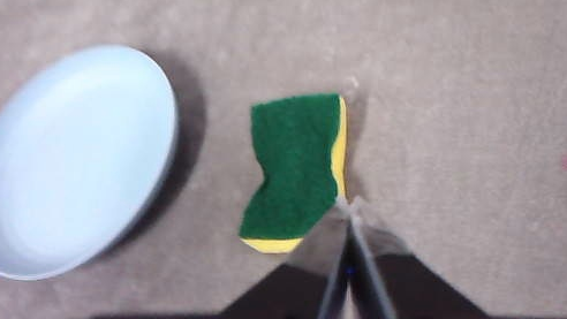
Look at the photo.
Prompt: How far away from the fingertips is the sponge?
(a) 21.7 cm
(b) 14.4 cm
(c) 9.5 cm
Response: a

